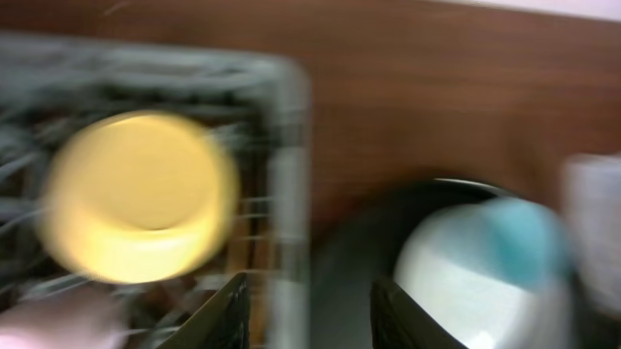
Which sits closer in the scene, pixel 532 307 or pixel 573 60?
pixel 532 307

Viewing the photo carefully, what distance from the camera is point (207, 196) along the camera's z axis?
216mm

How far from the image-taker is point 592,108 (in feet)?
1.431

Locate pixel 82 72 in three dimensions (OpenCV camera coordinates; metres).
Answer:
(-0.175, -0.078, 0.246)

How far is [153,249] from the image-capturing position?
19.4 centimetres

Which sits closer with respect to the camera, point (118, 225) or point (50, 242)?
point (118, 225)

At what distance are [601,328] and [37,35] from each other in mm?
691

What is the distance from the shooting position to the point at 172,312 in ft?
0.943

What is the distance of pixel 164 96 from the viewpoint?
29.6 cm

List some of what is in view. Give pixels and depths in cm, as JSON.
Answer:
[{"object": "small yellow bowl", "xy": [139, 195], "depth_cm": 19.3}]

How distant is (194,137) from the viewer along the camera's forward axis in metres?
0.220

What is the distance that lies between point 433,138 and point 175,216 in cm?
29.9

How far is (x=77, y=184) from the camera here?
18.3cm

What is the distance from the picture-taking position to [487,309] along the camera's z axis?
35.6 centimetres

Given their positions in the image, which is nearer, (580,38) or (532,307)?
(532,307)

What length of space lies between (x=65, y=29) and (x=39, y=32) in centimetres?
2.3

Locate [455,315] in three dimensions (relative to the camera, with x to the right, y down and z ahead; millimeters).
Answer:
(158, 155, 347)

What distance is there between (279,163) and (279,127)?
0.031m
